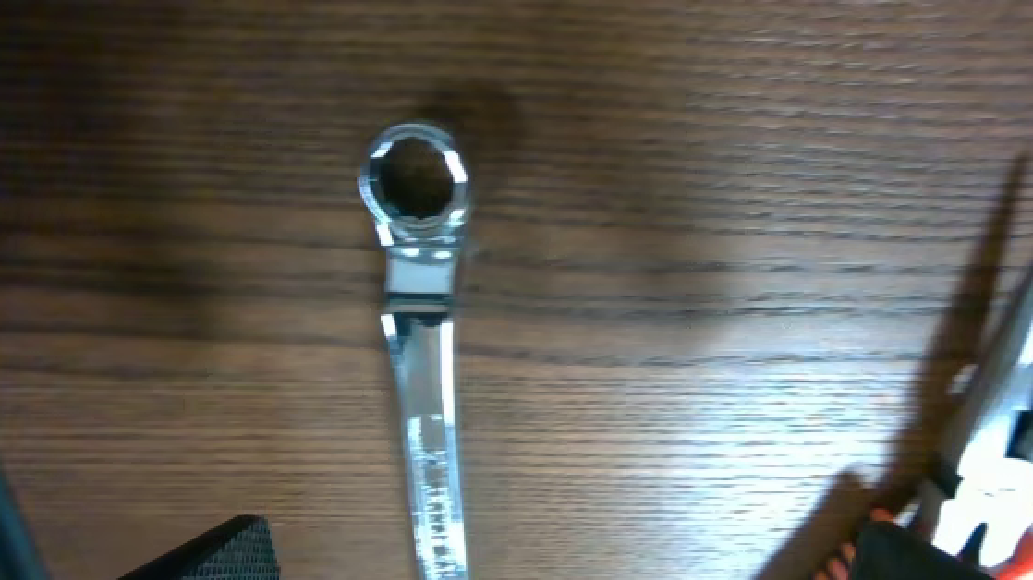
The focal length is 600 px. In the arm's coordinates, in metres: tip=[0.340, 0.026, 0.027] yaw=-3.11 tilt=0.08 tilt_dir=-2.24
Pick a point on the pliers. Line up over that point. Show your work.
Pliers: pixel (1013, 427)
Where the gripper would land: (553, 427)
Error right in the picture ~ 0.091 m
Error up in the picture ~ 0.006 m
Picture right, in the arm's axes = (cos(yaw), sin(yaw)) = (cos(-3.11), sin(-3.11)) = (-1.000, -0.032)
Picture up, in the arm's axes = (-sin(yaw), cos(yaw)) = (0.032, -1.000)
Move = error right * picture right + error up * picture up = 0.091 * (-1.000, -0.032) + 0.006 * (0.032, -1.000) = (-0.091, -0.009) m
Target = tip + move = (0.340, 0.026) + (-0.091, -0.009) = (0.249, 0.017) m
Length of the move = sqrt((-0.091)**2 + (-0.009)**2) = 0.091 m
Lined up before moving (within 0.02 m)? 0.091 >= 0.02, so no
